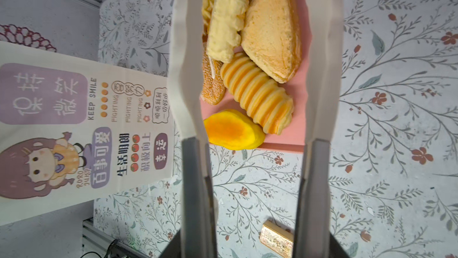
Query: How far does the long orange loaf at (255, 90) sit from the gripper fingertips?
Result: 21.3 cm
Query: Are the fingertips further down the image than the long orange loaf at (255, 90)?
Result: yes
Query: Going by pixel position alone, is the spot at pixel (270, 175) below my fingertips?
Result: no
